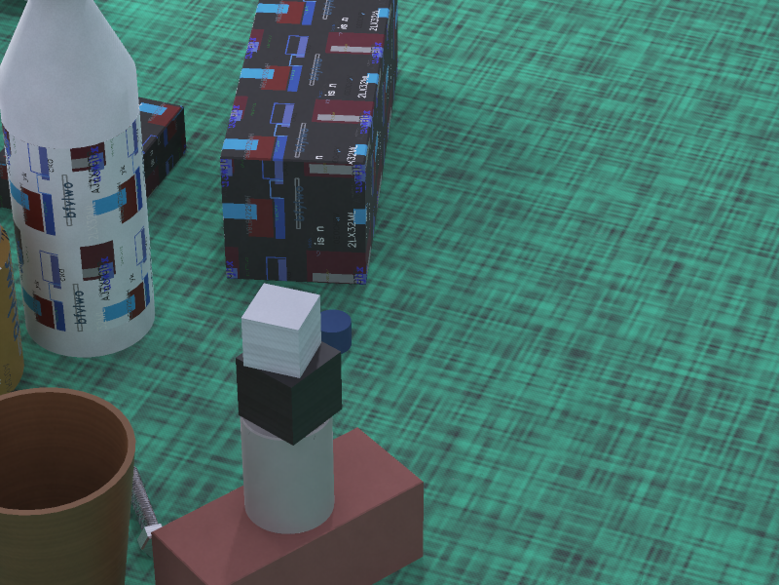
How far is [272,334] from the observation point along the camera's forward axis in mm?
934

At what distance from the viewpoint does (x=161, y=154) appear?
1.262 metres

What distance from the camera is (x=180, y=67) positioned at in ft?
4.470

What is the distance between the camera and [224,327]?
1.172 m

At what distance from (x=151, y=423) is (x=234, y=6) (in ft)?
1.243

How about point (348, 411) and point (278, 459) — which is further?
point (348, 411)

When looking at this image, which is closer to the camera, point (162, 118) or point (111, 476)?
point (111, 476)

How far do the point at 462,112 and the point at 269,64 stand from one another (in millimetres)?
142

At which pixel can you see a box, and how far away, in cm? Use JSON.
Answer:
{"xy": [309, 140], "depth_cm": 117.0}

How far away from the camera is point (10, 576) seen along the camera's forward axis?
0.958 meters

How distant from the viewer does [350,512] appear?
3.283ft

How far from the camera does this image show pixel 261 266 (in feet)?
3.925

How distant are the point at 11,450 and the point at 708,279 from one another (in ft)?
1.253

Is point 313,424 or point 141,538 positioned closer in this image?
point 313,424

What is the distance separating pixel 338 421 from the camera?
1115mm

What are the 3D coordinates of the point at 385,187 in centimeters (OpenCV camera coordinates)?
(-0.2, -5.5, 126.7)

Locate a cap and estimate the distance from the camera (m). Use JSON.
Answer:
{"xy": [336, 330], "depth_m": 1.147}

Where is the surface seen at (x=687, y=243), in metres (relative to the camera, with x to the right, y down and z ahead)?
(0.151, -0.025, 1.226)

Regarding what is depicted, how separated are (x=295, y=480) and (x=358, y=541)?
0.170ft
